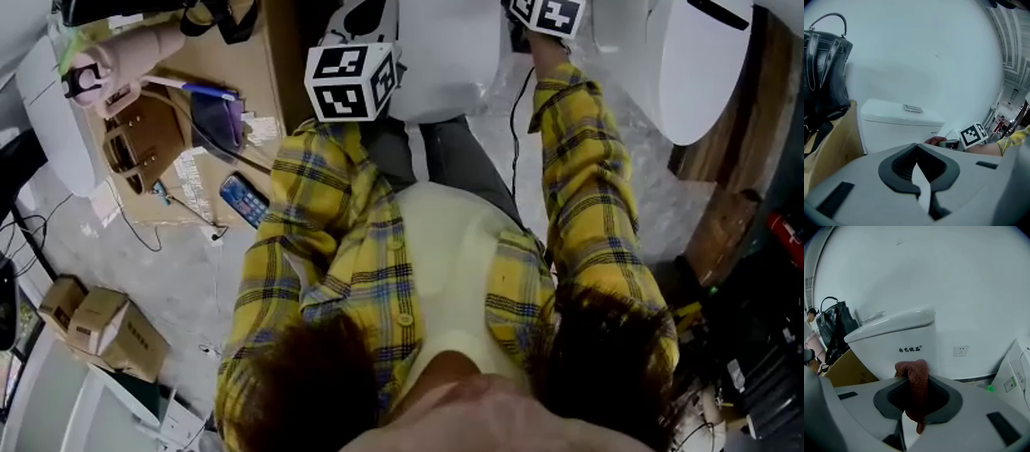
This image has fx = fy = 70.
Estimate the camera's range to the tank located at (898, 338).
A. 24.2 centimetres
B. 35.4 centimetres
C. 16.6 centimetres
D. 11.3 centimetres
D. 11.3 centimetres

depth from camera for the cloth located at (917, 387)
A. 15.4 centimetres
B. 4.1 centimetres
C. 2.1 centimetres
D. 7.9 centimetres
D. 7.9 centimetres

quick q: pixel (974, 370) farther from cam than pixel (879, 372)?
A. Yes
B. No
A. Yes

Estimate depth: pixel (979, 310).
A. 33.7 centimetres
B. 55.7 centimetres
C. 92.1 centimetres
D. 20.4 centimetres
D. 20.4 centimetres

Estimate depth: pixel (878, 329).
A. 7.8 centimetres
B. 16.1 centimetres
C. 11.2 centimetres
C. 11.2 centimetres

